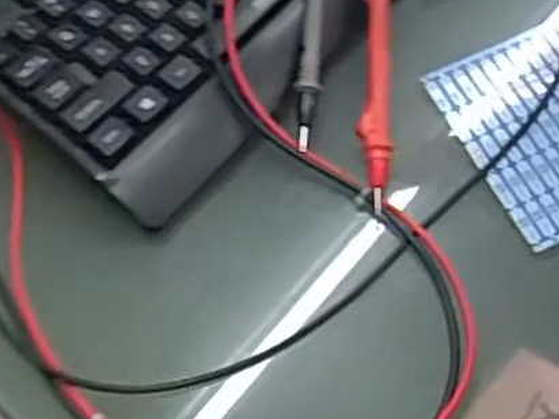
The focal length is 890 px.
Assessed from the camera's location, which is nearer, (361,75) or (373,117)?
(373,117)

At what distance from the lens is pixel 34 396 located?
0.413m

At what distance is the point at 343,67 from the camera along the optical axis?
482mm

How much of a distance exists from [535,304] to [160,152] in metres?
0.196

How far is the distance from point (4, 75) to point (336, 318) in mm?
205

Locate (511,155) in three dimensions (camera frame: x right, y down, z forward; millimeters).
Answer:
(120, -28, 449)

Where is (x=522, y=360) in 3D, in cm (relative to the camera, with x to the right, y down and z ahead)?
(11.3, 7.0, 41.1)

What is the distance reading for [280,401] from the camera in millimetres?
403

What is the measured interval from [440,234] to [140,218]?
0.147 meters

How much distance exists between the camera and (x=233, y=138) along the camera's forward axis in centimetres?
45.5

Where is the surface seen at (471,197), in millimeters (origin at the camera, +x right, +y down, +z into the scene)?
(96, -6, 440)

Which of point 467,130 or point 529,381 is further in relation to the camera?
point 467,130

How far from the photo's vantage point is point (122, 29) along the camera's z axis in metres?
0.461

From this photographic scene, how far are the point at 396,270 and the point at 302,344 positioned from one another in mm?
56

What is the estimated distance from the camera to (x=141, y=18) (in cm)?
46.4

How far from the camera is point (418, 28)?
502 mm

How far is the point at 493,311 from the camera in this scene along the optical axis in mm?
419

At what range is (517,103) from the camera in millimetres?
458

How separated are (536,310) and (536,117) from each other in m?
0.104

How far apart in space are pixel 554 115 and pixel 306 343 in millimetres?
177

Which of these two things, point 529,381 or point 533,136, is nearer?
point 529,381
